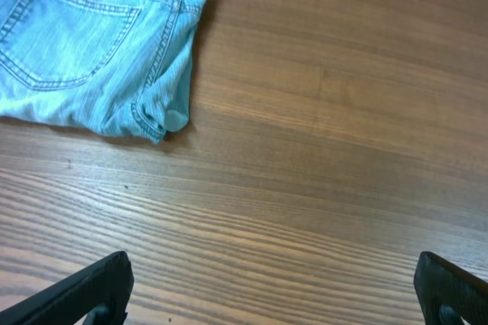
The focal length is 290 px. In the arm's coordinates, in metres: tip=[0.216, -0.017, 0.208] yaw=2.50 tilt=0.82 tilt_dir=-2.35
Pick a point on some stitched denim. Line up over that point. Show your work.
Stitched denim: at (89, 58)
Spot straight below the gripper: (242, 269)
Gap right in the image ≈ -0.180 m
Gap up in the image ≈ 0.218 m
Image right, in the arm's axes = (cos(yaw), sin(yaw)) = (cos(2.50), sin(2.50)) = (-0.801, 0.598)
Image up, in the arm's axes = (-sin(yaw), cos(yaw)) = (-0.598, -0.801)
Move = gap right × image right + gap up × image up = -0.180 × (-0.801, 0.598) + 0.218 × (-0.598, -0.801) = (0.014, -0.282) m
Goal = tip + move = (0.216, -0.017) + (0.014, -0.282) = (0.230, -0.299) m
Distance to move = √(0.014² + (-0.282)²) = 0.282 m
Lined up before the move (within 0.02 m)? 0.282 ≥ 0.02, so no
